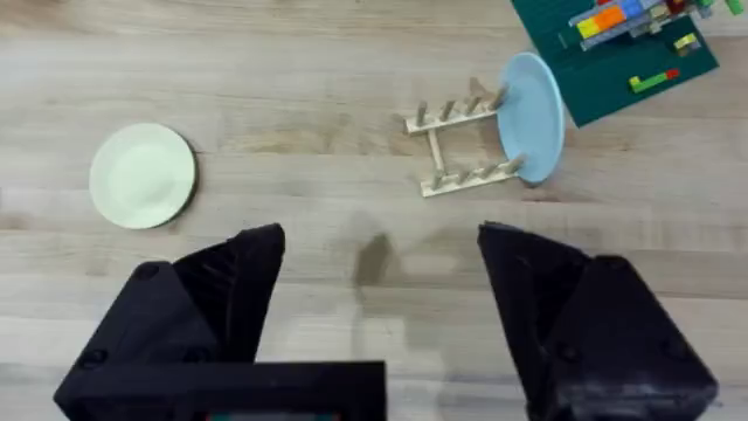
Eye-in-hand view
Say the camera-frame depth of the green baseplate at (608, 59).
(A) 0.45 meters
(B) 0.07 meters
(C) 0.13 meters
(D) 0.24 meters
A

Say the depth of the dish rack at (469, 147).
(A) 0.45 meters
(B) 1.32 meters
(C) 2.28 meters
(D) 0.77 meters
A

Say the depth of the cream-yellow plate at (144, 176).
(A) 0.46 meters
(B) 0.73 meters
A

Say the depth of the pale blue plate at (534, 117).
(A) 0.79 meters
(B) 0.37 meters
B

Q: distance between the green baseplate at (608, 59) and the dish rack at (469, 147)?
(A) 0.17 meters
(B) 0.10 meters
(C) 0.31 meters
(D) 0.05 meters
A

